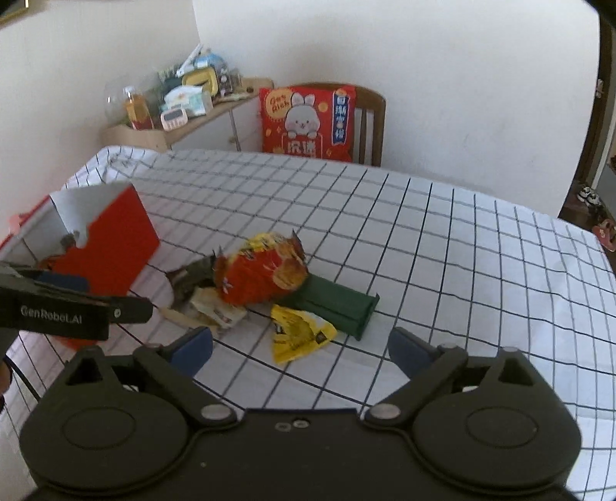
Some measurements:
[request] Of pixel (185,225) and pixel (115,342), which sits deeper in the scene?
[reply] pixel (185,225)
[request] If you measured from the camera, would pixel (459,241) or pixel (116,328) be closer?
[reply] pixel (116,328)
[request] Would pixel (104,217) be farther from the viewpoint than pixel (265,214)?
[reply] no
